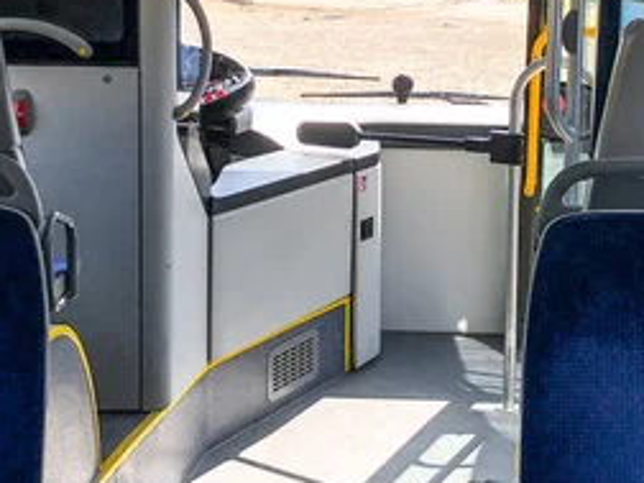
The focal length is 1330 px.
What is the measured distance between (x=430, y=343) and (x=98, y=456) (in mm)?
2358

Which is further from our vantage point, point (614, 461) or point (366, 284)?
point (366, 284)

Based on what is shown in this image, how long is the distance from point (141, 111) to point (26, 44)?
0.37 m

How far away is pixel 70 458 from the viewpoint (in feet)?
9.61

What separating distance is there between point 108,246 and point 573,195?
1.43 m

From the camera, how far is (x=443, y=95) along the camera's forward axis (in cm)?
596

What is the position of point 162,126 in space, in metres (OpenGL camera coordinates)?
(-0.44, 0.32, -3.72)

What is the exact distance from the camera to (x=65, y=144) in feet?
12.2

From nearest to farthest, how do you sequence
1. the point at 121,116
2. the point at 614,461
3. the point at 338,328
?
the point at 614,461 < the point at 121,116 < the point at 338,328

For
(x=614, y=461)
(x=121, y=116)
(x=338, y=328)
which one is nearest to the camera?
(x=614, y=461)

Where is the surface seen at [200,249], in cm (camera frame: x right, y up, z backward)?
(-37, -2, -410)

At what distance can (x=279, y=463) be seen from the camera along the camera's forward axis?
4199 mm

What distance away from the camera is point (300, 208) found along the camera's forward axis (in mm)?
4671

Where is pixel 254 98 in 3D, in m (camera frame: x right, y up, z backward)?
(-0.30, 0.63, -5.81)

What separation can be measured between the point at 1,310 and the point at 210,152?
3.06m

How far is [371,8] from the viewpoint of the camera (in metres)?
5.93

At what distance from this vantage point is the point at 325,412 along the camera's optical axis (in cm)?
466

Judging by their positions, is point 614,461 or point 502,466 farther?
point 502,466

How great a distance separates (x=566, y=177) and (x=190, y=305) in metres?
2.19

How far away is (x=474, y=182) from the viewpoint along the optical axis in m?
5.45

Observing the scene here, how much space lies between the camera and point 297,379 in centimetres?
478

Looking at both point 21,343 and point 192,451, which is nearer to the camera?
point 21,343

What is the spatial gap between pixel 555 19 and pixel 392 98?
234 centimetres
